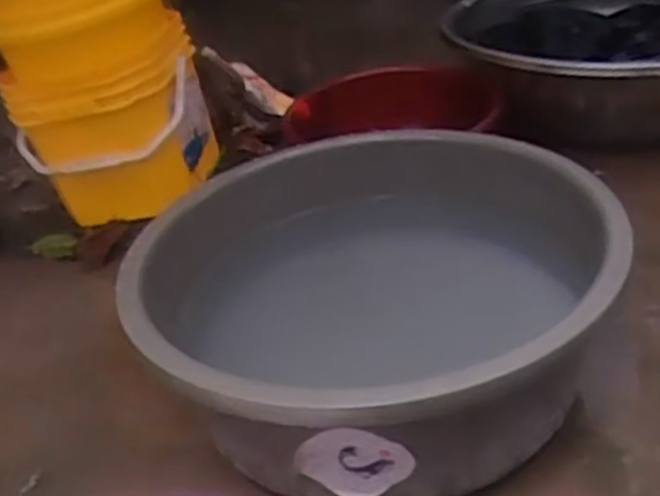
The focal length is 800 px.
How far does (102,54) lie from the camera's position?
42.13 inches

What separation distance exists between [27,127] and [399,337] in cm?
60.8

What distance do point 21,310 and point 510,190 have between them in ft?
2.306

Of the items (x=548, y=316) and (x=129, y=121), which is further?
(x=129, y=121)

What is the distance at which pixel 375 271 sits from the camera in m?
0.996

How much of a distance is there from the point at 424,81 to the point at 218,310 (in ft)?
2.090

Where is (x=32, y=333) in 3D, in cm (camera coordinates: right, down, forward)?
(-39.8, 11.4, 109.9)

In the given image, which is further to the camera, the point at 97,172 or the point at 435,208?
the point at 97,172

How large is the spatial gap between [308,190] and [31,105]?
0.417 m

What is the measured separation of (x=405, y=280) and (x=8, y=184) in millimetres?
817

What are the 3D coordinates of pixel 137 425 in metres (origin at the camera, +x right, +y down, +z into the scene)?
(-0.205, 0.188, 0.878)

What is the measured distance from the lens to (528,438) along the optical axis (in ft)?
2.489

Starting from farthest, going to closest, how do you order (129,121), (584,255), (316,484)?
(129,121)
(584,255)
(316,484)

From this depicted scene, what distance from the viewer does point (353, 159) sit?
1.021 metres

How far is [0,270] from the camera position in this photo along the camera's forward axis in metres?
1.244

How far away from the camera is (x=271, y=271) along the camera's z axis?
996mm

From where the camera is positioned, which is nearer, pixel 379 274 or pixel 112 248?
pixel 379 274

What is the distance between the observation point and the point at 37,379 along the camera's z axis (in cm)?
100.0

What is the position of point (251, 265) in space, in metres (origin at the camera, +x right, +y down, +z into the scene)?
(-0.096, 0.020, 0.994)

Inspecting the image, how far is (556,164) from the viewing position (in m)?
0.919

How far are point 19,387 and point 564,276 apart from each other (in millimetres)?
654

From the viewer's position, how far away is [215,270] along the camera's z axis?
0.978 metres

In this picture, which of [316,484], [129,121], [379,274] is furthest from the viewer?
[129,121]
